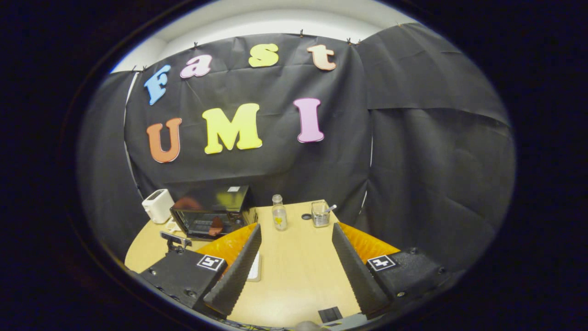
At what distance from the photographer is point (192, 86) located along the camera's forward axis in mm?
638

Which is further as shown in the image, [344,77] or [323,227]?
[344,77]

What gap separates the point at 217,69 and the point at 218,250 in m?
1.084

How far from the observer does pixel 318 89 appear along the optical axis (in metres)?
0.780

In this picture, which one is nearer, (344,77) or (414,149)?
(414,149)

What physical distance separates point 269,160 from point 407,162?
798 mm

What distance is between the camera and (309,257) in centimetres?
44.1

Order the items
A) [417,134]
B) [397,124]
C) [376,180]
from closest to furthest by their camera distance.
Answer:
1. [417,134]
2. [397,124]
3. [376,180]

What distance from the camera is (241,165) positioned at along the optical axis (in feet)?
2.764

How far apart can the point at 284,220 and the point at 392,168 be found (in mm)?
700

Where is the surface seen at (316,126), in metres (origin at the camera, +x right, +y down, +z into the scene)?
(0.132, -0.299, 0.846)

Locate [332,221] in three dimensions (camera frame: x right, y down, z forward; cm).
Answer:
(17.9, 28.0, 63.7)

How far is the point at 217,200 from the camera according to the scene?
51.7 cm

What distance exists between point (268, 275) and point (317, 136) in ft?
2.735

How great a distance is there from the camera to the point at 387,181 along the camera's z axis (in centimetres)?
79.0

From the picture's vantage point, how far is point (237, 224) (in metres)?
0.471

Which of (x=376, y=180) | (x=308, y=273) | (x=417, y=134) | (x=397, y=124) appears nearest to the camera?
(x=308, y=273)

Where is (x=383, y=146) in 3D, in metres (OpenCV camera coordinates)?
(0.563, -0.165, 0.801)

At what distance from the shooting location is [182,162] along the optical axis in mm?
728

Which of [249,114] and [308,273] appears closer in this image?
[308,273]

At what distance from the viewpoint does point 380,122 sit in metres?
0.783

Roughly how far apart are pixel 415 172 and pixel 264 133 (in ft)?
2.899

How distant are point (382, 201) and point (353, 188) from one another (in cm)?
24.3
